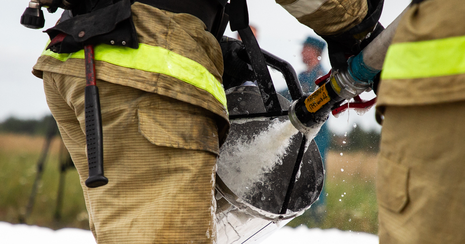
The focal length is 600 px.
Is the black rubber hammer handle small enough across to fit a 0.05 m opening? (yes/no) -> Yes
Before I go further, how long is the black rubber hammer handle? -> 0.33 m
